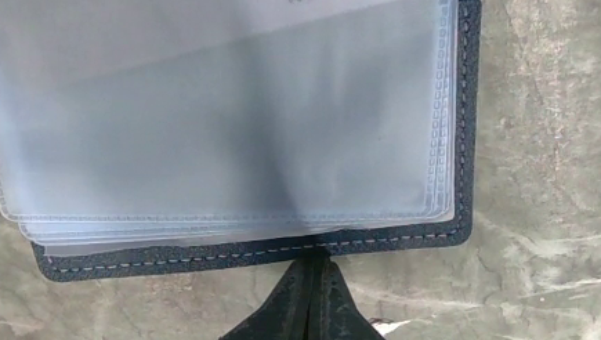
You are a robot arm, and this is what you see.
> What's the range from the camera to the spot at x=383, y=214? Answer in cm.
13.5
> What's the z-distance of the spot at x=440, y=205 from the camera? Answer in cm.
13.7
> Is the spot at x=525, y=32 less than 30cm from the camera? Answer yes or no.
yes
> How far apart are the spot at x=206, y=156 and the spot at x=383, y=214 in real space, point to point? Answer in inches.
1.6
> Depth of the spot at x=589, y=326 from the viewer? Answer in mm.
159
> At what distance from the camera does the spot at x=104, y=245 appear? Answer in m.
0.138
